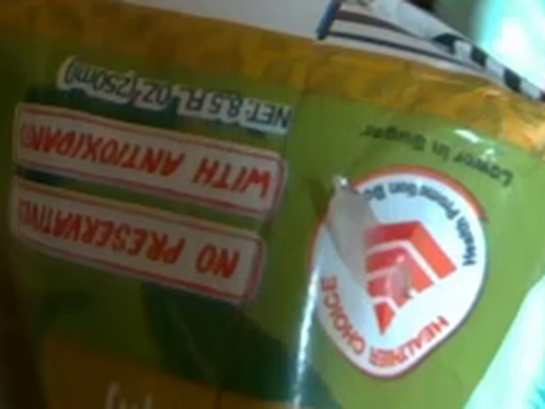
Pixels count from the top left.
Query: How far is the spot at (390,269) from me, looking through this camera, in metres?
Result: Relative to the camera, the spot at (390,269) sits at a depth of 0.067 m.
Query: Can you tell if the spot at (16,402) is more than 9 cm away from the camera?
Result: yes
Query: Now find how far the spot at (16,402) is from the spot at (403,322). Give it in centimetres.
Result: distance from the spot at (403,322) to the spot at (16,402) is roughly 12.1 cm
